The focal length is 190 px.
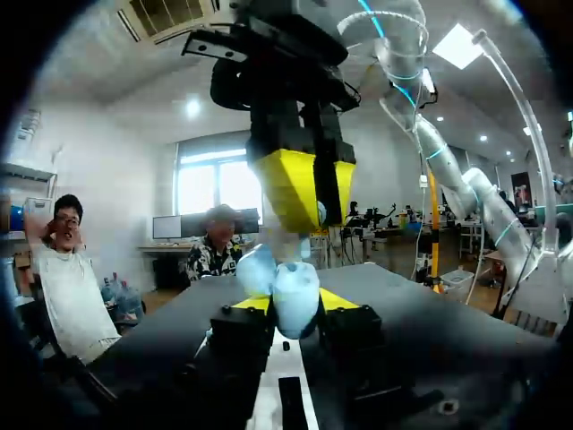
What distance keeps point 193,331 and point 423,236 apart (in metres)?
1.881

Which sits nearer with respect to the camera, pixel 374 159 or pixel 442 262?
pixel 442 262

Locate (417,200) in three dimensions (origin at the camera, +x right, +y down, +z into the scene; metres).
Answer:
(2.076, -0.321, 2.694)

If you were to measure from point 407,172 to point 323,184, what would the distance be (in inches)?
130.94

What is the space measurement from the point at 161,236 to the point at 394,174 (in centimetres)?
373.9

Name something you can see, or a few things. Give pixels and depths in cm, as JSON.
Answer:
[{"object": "earbud case", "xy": [286, 291], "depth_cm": 8.6}]

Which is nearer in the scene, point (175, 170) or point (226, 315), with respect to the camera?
point (226, 315)

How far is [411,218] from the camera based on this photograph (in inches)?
86.92

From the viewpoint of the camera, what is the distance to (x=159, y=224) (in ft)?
7.407

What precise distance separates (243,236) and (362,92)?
2.538 meters

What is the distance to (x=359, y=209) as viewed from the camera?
2.703 metres

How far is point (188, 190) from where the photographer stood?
2770mm

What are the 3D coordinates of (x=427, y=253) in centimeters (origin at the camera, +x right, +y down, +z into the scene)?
(128.8, 32.9, 148.1)

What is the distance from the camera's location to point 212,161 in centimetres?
278.5

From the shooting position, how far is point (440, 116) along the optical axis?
209.5cm

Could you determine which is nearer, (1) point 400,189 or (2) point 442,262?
(2) point 442,262

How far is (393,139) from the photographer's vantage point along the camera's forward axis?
272.4 centimetres

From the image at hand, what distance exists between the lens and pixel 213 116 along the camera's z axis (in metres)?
2.253
